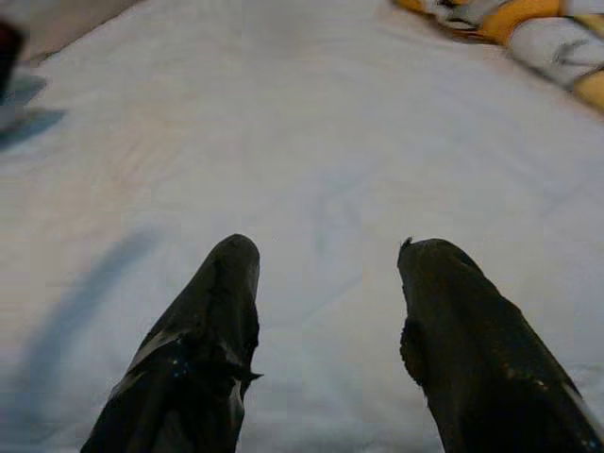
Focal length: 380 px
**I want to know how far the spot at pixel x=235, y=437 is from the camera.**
Roughly 2.9in.

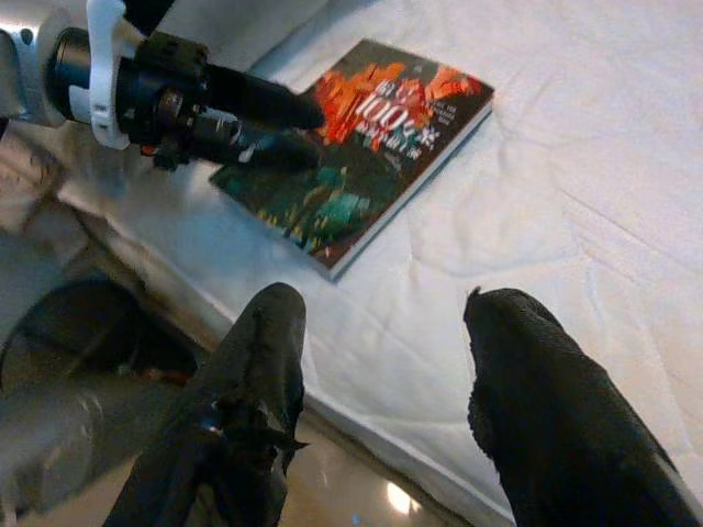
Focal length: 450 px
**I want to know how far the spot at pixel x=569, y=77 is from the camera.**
Roughly 14.2in.

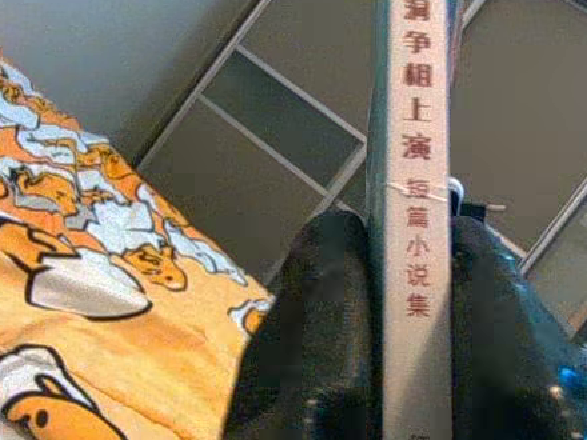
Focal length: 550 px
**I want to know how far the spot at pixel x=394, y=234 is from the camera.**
Roughly 2.8in.

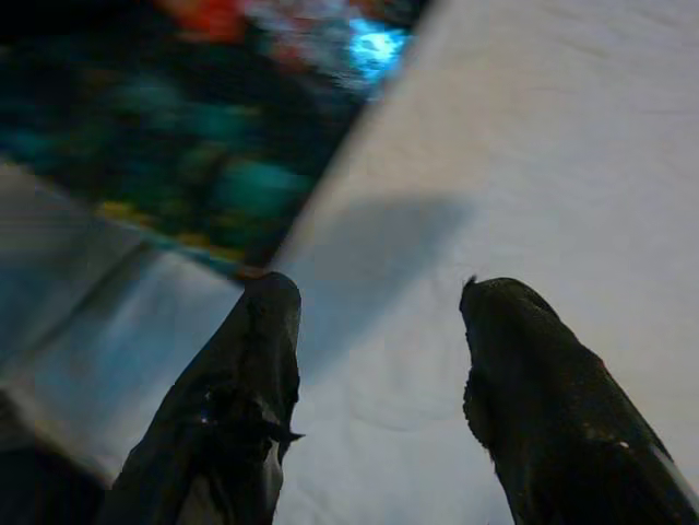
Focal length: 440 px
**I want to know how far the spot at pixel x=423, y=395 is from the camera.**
Roughly 10.5in.

